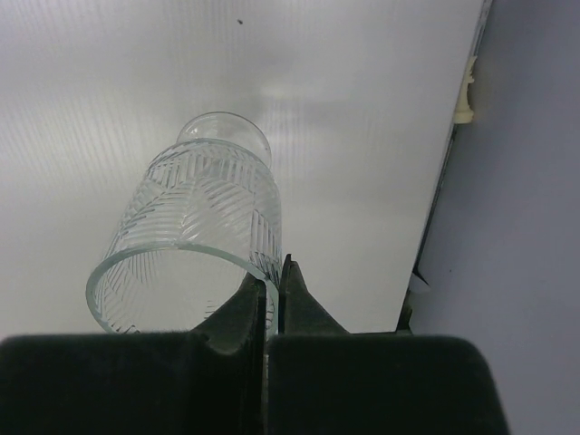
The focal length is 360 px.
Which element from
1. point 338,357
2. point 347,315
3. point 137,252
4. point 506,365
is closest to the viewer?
point 338,357

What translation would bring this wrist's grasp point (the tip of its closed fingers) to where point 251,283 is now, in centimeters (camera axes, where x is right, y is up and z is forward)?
(-0.7, -0.1, -3.6)

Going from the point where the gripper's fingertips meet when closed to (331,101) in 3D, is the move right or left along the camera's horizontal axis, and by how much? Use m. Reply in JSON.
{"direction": "right", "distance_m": 0.034}

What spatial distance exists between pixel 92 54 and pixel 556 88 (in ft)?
0.977

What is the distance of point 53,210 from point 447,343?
32.7 cm

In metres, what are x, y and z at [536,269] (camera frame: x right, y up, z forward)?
(0.168, -0.035, 0.242)

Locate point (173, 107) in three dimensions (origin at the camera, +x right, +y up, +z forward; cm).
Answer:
(-8.4, 7.9, 25.1)

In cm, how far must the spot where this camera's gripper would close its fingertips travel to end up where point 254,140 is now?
13.4

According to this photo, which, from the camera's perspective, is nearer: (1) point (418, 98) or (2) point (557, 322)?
(2) point (557, 322)

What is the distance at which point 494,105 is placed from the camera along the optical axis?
0.278 m

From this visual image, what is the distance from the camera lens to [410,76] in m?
0.255

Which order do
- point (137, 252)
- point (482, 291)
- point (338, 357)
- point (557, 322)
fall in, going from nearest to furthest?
point (338, 357)
point (137, 252)
point (557, 322)
point (482, 291)

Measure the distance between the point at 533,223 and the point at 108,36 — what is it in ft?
1.013

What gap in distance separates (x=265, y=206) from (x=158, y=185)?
43mm

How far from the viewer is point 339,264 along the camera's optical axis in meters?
0.342

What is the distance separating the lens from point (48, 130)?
9.90 inches

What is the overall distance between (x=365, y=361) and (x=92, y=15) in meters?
0.266

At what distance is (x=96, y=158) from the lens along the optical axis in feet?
0.870

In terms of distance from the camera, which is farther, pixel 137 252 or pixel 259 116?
pixel 259 116

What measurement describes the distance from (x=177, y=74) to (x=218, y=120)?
0.133 ft

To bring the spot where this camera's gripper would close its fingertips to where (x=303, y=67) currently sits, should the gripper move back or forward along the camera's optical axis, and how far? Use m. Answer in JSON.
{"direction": "forward", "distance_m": 0.096}

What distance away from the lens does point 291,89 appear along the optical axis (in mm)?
252

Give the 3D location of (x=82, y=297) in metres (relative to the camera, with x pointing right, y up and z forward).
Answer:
(-0.200, -0.074, 0.335)

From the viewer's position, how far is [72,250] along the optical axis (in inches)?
12.06

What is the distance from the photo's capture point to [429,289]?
0.393m

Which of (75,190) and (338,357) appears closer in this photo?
(338,357)

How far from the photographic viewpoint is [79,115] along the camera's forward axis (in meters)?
0.248
